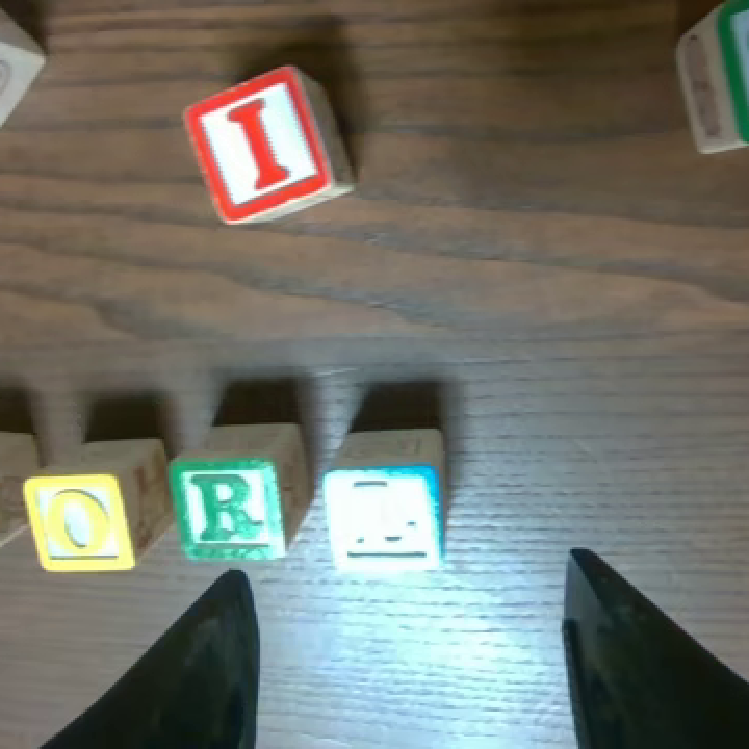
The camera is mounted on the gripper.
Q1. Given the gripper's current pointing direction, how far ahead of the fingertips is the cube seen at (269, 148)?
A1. 3.8in or so.

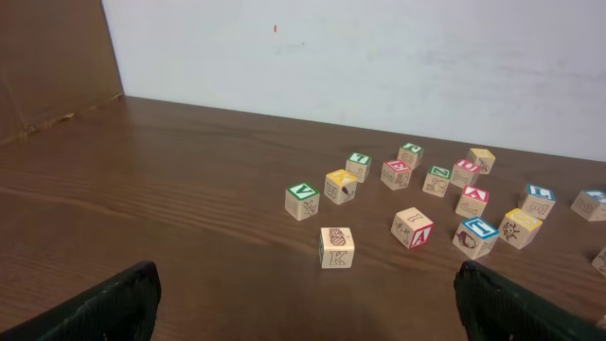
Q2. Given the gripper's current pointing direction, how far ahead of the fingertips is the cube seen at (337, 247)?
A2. 6.3in or so.

